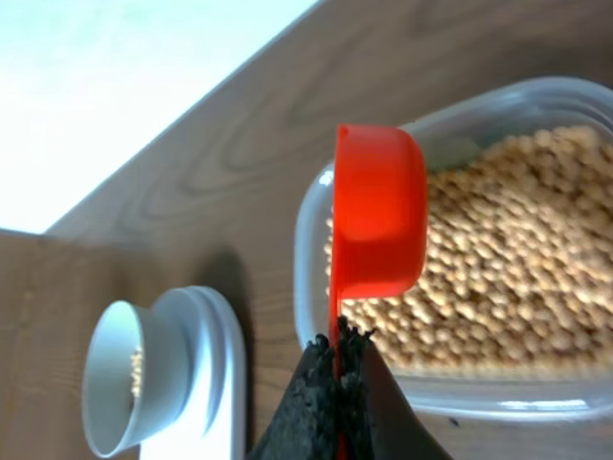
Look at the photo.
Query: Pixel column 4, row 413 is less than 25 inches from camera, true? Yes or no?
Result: no
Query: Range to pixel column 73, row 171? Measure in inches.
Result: 28.1 inches
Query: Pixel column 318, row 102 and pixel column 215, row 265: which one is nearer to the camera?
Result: pixel column 318, row 102
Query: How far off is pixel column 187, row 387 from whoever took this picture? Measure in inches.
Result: 13.3 inches
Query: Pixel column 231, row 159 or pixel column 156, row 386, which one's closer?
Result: pixel column 156, row 386
